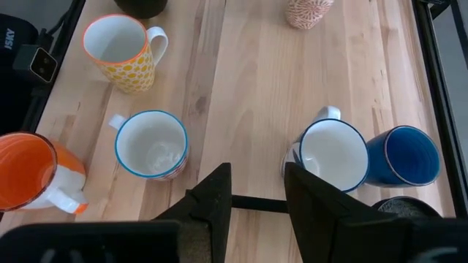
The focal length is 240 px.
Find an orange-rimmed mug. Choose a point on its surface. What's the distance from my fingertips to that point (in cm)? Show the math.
Where the fingertips would meet: at (260, 172), depth ≈ 10.9 cm
Orange-rimmed mug: at (28, 176), depth ≈ 31.5 cm
Forward = object depth - fingertip depth = 31.5 - 10.9 = 20.6 cm
Right of the fingertips ≈ -29.1 cm
Down from the fingertips ≈ 4.1 cm
Total distance = sqrt(forward^2 + right^2 + down^2) = sqrt(20.6^2 + (-29.1)^2 + 4.1^2) = 35.9 cm
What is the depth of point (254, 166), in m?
0.358
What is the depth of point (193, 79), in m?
0.441
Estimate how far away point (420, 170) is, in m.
0.351
